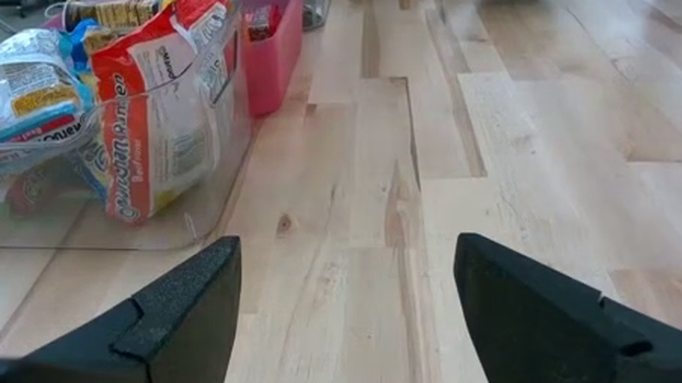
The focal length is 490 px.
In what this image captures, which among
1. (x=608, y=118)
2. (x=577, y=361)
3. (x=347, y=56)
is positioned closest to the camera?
(x=577, y=361)

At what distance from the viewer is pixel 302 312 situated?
0.812ft

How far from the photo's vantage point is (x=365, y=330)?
0.238 m

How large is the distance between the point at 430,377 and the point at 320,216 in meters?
0.120

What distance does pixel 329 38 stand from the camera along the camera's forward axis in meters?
0.535

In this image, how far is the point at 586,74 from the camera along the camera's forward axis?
42.8 cm

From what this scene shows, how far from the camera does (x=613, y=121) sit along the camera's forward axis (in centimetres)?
36.7

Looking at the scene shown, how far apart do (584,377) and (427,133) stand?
31.2 cm

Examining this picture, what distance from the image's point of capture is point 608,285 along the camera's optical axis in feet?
0.823

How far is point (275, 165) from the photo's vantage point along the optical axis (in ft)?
1.154

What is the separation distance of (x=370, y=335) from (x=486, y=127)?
202 mm

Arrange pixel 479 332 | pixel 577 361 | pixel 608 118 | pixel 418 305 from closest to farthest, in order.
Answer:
1. pixel 577 361
2. pixel 479 332
3. pixel 418 305
4. pixel 608 118

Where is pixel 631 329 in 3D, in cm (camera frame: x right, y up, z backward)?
(3.8, -1.8, -6.8)

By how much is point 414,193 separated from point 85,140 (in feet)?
0.649

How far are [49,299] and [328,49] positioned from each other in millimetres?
360

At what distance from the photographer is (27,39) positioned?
30.1 centimetres

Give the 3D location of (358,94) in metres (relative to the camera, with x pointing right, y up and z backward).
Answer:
(0.014, 0.086, -0.427)

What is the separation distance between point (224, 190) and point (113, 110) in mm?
106

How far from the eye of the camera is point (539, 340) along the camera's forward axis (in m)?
0.078

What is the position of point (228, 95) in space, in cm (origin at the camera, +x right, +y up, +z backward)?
(-7.3, 6.2, -30.7)

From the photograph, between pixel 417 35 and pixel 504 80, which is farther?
pixel 417 35

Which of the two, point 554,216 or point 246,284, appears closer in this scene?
point 246,284

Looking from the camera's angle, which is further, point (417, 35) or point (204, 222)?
point (417, 35)
